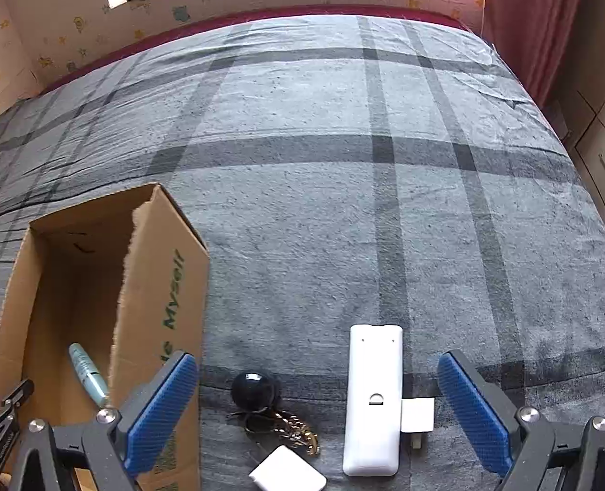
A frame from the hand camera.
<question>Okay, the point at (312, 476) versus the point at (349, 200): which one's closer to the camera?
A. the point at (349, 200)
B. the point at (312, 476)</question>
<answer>B</answer>
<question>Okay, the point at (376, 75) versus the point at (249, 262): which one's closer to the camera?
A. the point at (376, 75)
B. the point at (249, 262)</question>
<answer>B</answer>
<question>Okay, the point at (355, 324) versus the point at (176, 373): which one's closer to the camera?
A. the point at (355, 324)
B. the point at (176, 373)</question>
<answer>B</answer>
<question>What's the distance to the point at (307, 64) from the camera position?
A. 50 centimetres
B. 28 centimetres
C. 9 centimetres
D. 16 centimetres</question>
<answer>A</answer>
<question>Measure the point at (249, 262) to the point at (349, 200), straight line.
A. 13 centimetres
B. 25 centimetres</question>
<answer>A</answer>
